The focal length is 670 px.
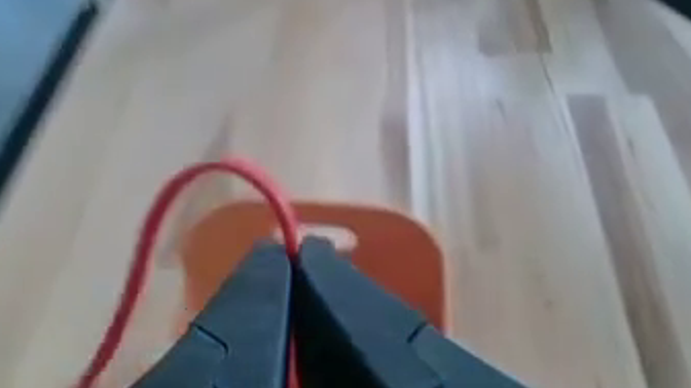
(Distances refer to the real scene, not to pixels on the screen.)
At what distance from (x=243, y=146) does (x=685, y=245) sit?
0.723 feet

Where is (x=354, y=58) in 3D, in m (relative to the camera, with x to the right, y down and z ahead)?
(0.004, -0.087, 0.433)

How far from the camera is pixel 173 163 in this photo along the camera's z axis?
37.3 centimetres

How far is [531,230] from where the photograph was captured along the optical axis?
1.108ft

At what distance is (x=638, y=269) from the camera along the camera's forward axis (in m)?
0.322

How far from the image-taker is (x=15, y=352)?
0.293m

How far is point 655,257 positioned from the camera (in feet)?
1.070

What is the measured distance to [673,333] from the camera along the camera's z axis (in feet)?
0.987

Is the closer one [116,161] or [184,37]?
[116,161]

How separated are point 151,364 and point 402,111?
20.1 centimetres

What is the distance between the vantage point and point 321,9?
47.4cm

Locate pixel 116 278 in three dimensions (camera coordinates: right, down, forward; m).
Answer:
(-0.113, 0.042, 0.320)

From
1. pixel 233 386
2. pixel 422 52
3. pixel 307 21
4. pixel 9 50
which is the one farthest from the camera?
pixel 9 50

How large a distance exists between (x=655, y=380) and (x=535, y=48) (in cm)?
21.9

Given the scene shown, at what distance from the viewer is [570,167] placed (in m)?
0.364

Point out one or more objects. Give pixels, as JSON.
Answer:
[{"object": "thin red rubber band", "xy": [147, 237]}]

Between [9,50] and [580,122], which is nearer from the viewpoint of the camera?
[580,122]
